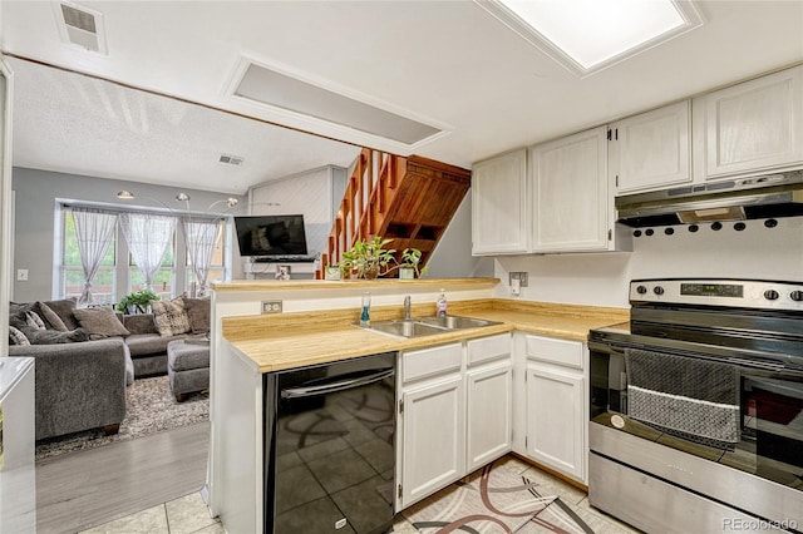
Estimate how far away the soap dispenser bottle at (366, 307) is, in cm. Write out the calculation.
Endpoints: (367, 293), (364, 325)
Physical span ≈ 21.1 cm
Apparent span = √((367 − 364)² + (325 − 293)²) = 32 px
Focal length ≈ 350 px
Depth = focal length × physical span ÷ apparent span = 350 × 21.1 ÷ 32 = 230.8 cm
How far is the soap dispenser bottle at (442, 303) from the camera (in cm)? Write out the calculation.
Endpoints: (442, 289), (442, 317)
Physical span ≈ 21.3 cm
Apparent span = 317 − 289 = 28 px
Depth = focal length × physical span ÷ apparent span = 350 × 21.3 ÷ 28 = 266.2 cm
